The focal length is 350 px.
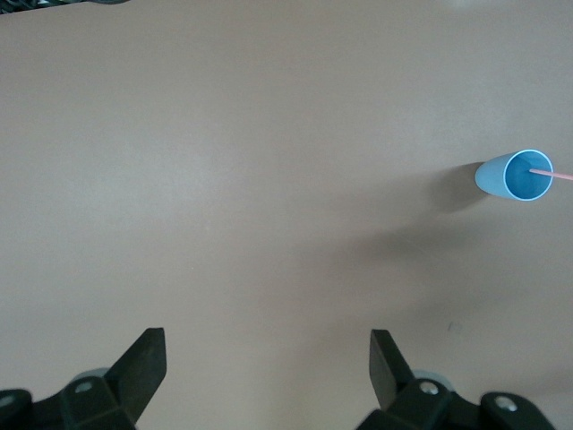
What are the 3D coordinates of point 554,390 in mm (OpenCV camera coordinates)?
(512, 330, 666)

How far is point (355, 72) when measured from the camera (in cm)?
60.8

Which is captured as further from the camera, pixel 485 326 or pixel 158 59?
pixel 485 326

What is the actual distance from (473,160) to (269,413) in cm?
60.7

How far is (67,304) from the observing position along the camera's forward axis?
2.098ft

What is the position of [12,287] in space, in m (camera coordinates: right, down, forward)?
(-0.511, 0.126, 0.635)

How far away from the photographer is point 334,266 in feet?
2.096

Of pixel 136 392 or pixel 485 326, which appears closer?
pixel 136 392

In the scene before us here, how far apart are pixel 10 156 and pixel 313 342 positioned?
645 mm

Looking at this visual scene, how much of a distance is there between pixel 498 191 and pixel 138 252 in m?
0.631

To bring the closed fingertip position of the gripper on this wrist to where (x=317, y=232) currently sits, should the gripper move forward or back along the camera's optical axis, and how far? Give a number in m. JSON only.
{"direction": "forward", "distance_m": 0.469}

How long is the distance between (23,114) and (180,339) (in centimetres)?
49.1

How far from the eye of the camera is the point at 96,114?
60.9cm

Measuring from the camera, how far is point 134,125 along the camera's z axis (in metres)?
0.612

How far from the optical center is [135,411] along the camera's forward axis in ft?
0.405

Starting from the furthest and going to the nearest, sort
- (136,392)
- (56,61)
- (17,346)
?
(17,346) → (56,61) → (136,392)

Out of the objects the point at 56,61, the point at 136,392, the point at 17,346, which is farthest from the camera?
the point at 17,346

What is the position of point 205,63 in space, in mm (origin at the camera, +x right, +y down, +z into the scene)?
(-146, -272, 603)

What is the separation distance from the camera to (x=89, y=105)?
60.7 cm

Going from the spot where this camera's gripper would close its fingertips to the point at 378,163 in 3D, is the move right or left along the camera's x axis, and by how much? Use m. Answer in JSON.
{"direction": "right", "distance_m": 0.170}

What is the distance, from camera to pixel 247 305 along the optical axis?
64.4 cm

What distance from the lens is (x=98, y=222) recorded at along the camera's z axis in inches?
24.66

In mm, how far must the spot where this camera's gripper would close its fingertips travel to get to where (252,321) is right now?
503

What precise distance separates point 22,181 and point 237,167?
38.8 centimetres

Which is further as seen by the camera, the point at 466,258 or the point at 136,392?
the point at 466,258

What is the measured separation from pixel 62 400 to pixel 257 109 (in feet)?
1.858

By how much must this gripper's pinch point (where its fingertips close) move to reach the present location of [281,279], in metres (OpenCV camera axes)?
(-0.004, 0.048, 0.476)
